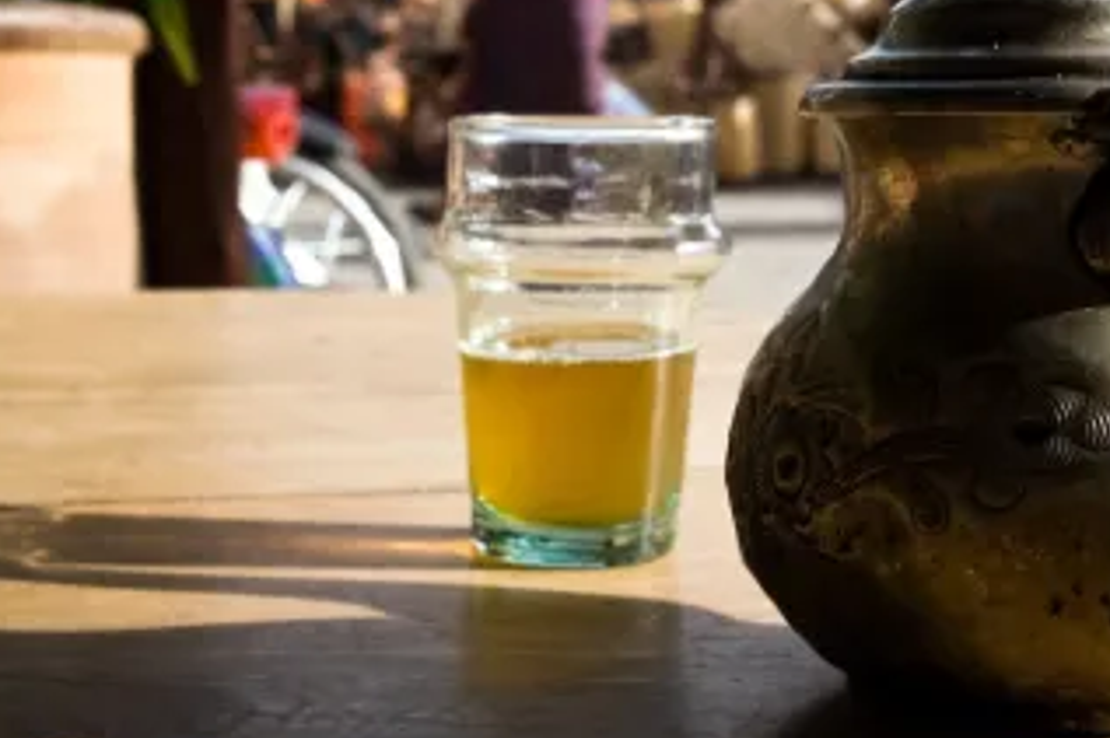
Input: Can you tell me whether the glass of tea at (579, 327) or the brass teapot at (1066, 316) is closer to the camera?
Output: the brass teapot
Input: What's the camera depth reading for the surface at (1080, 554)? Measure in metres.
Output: approx. 0.596 metres
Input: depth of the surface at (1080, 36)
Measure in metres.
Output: approx. 0.613 metres
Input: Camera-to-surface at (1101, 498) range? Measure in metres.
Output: approx. 0.596 metres
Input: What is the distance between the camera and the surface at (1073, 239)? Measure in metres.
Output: approx. 0.614 metres
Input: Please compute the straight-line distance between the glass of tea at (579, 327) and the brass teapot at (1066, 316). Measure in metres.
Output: approx. 0.184 metres
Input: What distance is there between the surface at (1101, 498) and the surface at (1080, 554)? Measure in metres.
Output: approx. 0.010 metres
